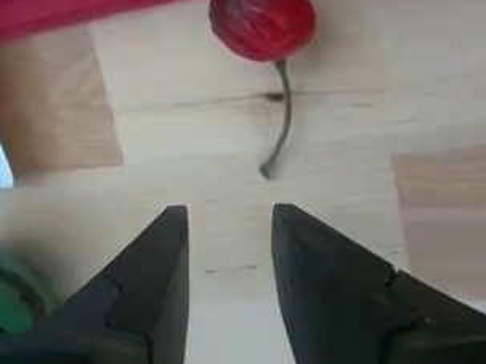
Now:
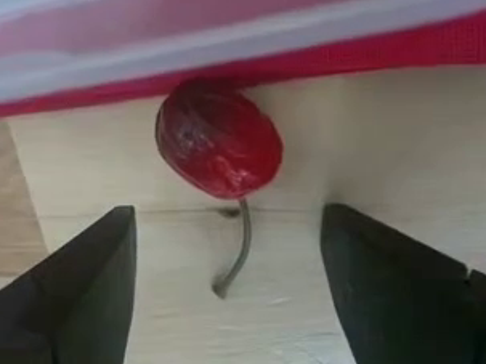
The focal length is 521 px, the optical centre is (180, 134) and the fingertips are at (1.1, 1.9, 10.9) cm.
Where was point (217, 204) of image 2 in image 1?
[263, 88]
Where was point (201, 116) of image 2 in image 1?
out of view
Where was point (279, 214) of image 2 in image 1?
[323, 96]
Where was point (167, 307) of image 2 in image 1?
[219, 190]
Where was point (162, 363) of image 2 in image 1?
[215, 246]
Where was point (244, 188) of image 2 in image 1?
[283, 47]
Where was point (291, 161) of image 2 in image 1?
[330, 43]
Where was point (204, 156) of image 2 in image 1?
[247, 21]
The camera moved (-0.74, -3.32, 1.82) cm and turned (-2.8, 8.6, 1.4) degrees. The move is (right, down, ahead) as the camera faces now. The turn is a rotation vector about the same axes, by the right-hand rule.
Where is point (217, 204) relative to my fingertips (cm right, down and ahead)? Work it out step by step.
In image 1: (263, 88)
Lens distortion: small
With the camera's turn undone = (263, 88) rotated by (2.8, -8.6, -1.4) degrees = (183, 62)
Disparity in y = 62 - 204 = -142 px
Pixels from centre = 62 - 134 = -72 px
Depth = (focal length * move down - pixels from centre * move ahead) / disparity = (521 * (-3.32) - (-72) * 1.82) / (-142) = (-1729.72 - (-131.04)) / (-142) = -1598.68 / (-142) = 11.3 cm
Right of the camera = (x - centre x) * depth / focal length = (217 - 180) * 11.3 / 521 = 0.8 cm
Down from the camera = (y - centre y) * depth / focal length = (204 - 134) * 11.3 / 521 = 1.5 cm
Offset = (right, down, depth) - fingertips = (0.8, 1.5, 11.3) - (1.1, 1.9, 10.9) = (-0.3, -0.4, 0.4) cm
Is that point where the fingertips would close? yes
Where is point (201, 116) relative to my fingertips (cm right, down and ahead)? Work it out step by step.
In image 1: out of view, so can't triangulate
Depth by eye: about 9.1 cm
Right of the camera = (x - centre x) * depth / focal length = (201 - 180) * 9.1 / 521 = 0.4 cm
Down from the camera = (y - centre y) * depth / focal length = (116 - 134) * 9.1 / 521 = -0.3 cm
Offset = (right, down, depth) - fingertips = (0.4, -0.3, 9.1) - (1.1, 1.9, 10.9) = (-0.7, -2.2, -1.8) cm
Is that point where the fingertips would close? no
